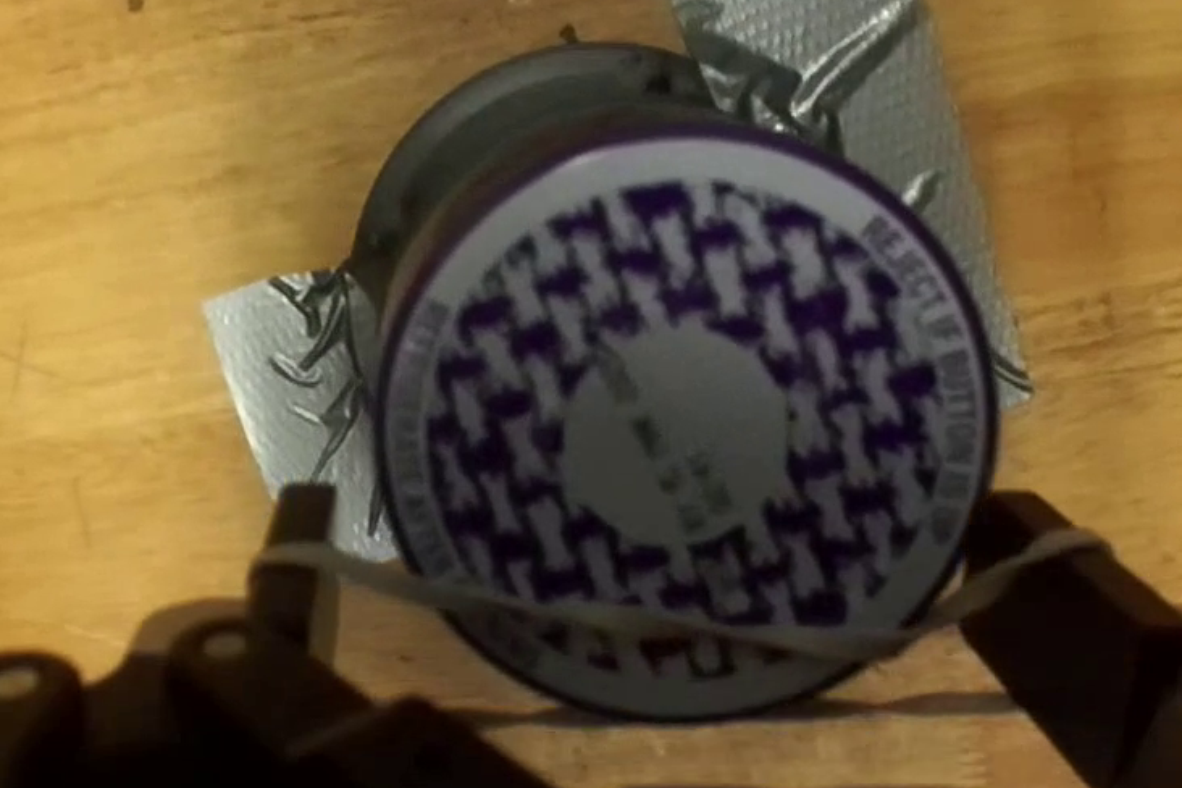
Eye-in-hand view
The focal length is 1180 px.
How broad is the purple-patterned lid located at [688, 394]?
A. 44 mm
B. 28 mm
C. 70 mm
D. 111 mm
C. 70 mm
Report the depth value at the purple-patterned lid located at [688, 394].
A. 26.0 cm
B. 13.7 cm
B. 13.7 cm
